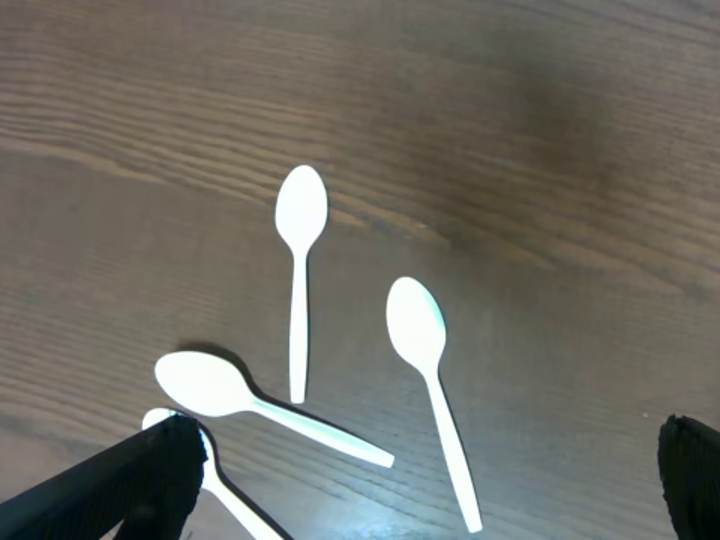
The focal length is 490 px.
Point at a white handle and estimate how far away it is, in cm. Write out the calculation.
Pixel: (317, 429)
Endpoints: (253, 402), (392, 463)
Span in the image = √((392 - 253)² + (463 - 402)²) = 152 px
True span ≈ 10.2 cm
Depth = focal length · true span / span in the image = 490 · 10.2 / 152 = 32.9 cm
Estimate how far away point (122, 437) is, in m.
0.329
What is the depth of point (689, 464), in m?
0.085
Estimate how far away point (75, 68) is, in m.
0.386
